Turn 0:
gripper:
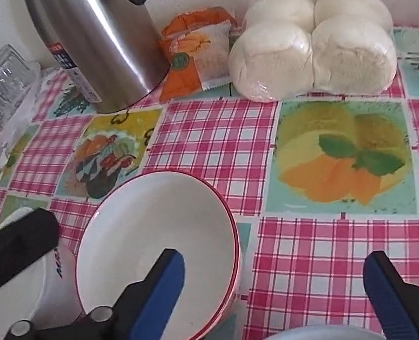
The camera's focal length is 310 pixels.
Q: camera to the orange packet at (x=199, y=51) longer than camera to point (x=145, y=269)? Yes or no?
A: yes
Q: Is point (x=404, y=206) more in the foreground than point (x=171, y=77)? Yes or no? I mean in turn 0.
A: yes
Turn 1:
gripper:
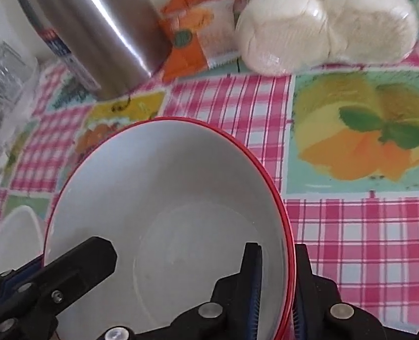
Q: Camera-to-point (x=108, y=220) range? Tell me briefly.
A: From the viewpoint of this photo, point (x=108, y=220) is 5.9 inches away.
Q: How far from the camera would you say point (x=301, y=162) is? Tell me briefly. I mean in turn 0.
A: Point (x=301, y=162) has a depth from the camera of 9.2 inches.
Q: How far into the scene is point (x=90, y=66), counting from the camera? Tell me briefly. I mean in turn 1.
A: From the lens, point (x=90, y=66) is about 11.9 inches away.
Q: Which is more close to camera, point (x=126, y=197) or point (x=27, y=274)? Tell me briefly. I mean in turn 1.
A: Between point (x=27, y=274) and point (x=126, y=197), the nearer to the camera turns out to be point (x=27, y=274).
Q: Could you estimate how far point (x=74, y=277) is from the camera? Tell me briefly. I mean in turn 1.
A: Point (x=74, y=277) lies at roughly 4.3 inches from the camera.
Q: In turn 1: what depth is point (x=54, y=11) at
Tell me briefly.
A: The camera sees point (x=54, y=11) at a depth of 9.7 inches.
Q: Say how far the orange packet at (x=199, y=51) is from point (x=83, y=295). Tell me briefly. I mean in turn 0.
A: The estimated distance from point (x=83, y=295) to the orange packet at (x=199, y=51) is 9.7 inches.
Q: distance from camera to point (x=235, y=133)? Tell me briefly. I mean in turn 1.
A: From where the picture was taken, point (x=235, y=133) is about 9.4 inches away.
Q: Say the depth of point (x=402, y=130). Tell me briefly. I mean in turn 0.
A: The distance from the camera to point (x=402, y=130) is 8.4 inches.
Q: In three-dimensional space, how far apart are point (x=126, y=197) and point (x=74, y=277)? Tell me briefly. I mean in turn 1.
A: Measured point to point, point (x=126, y=197) and point (x=74, y=277) are 2.0 inches apart.
